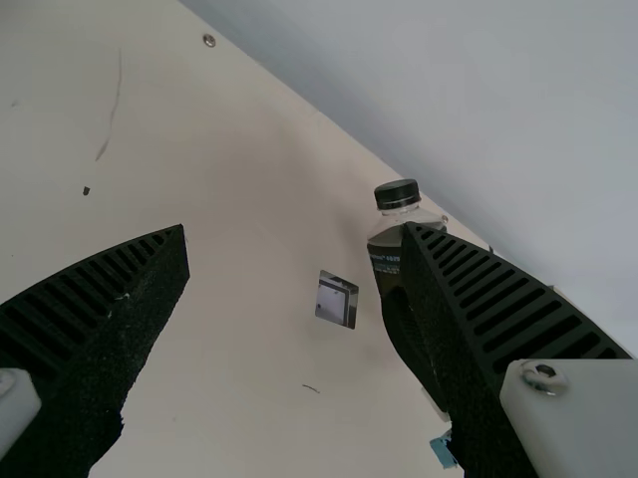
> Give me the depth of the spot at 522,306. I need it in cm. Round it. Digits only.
8
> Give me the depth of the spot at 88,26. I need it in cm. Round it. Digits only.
31
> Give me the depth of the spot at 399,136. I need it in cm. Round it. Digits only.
58
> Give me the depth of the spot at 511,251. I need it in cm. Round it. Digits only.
80
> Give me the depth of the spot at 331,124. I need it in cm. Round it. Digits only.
51
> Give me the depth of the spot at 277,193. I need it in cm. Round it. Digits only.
41
